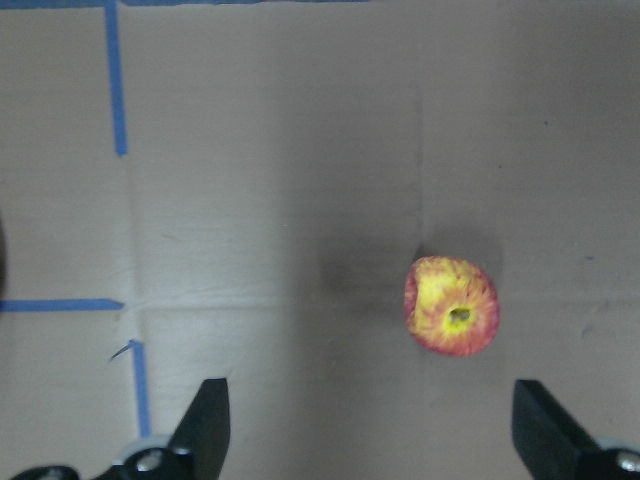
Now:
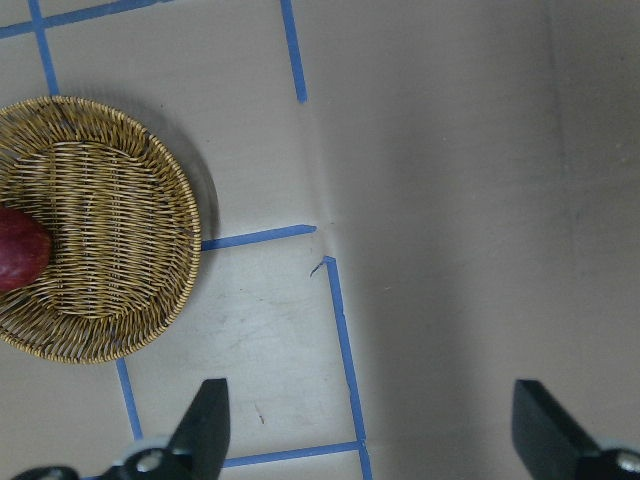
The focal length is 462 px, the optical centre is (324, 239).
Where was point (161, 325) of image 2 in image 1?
out of view
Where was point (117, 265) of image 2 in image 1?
out of view
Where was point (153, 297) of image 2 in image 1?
out of view
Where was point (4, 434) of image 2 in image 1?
out of view
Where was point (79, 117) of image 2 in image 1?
out of view
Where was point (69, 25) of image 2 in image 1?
out of view
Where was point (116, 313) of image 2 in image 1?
out of view
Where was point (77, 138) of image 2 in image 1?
out of view
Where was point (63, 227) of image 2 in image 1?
out of view
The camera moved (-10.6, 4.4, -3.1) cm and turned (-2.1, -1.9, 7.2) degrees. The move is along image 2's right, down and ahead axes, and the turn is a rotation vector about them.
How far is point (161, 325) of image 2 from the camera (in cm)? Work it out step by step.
Same point in image 1: out of view, so can't triangulate
Depth ≈ 43.7 cm
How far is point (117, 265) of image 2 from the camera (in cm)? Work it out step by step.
Same point in image 1: out of view, so can't triangulate
Depth ≈ 45.6 cm
